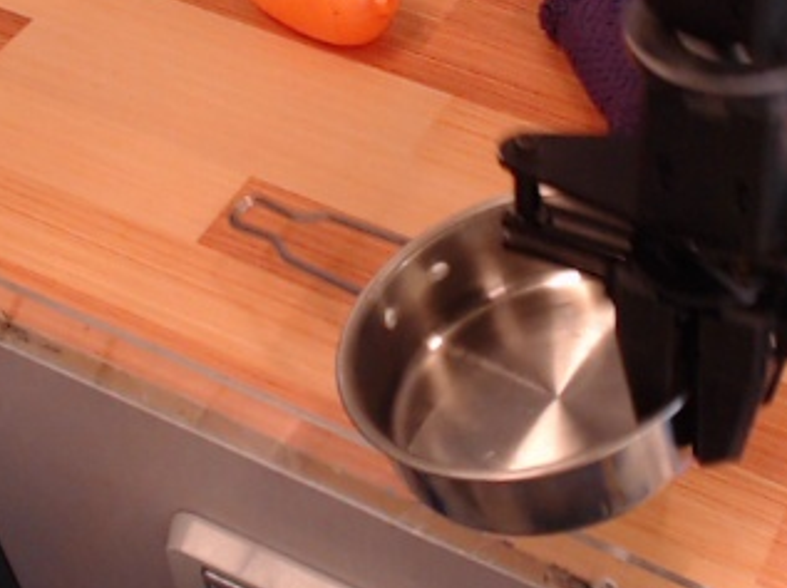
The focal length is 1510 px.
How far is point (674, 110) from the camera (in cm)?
29.3
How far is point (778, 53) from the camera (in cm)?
27.7
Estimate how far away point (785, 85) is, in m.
0.275
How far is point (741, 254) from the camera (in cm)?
30.5
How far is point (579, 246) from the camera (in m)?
0.338
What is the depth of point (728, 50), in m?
0.277
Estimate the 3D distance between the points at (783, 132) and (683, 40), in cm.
2.7
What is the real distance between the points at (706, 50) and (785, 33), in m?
0.015
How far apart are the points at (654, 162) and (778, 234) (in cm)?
2.9
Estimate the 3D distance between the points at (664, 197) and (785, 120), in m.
0.032
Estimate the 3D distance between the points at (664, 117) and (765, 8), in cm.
3.7
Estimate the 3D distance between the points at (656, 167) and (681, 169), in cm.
0.5
